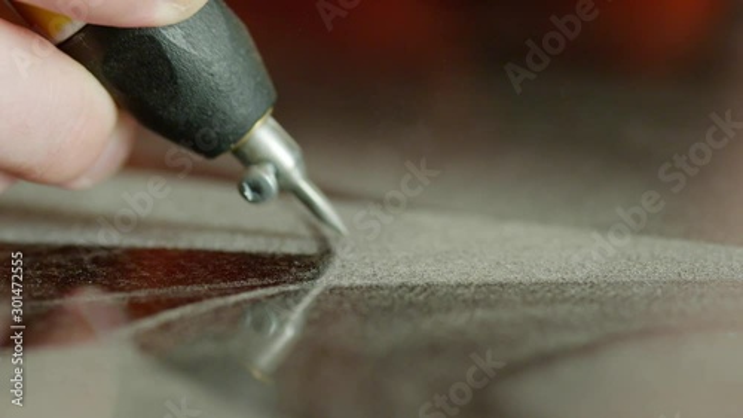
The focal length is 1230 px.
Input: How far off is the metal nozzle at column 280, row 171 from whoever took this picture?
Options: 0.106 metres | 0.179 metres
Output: 0.179 metres
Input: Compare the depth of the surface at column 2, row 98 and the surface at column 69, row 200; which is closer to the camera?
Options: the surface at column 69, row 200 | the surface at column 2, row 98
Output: the surface at column 2, row 98
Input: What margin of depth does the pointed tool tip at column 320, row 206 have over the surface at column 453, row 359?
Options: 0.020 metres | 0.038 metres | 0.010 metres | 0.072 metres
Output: 0.038 metres
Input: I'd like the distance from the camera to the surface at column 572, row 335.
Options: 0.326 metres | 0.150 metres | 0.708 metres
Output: 0.150 metres
